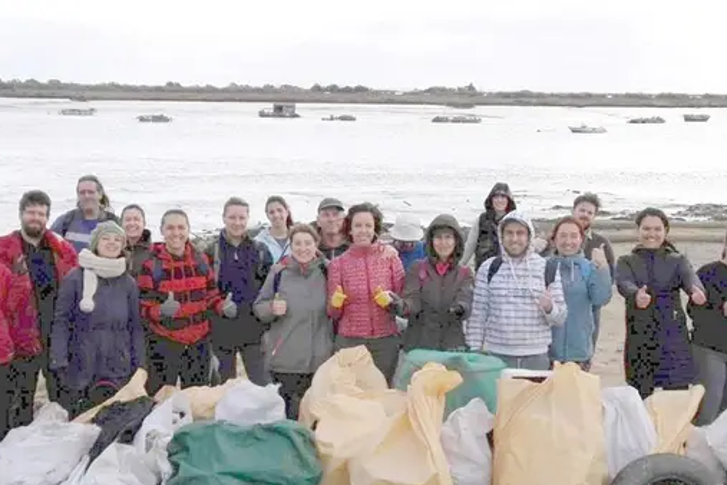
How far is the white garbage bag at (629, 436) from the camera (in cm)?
452.7
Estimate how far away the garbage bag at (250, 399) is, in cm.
494.9
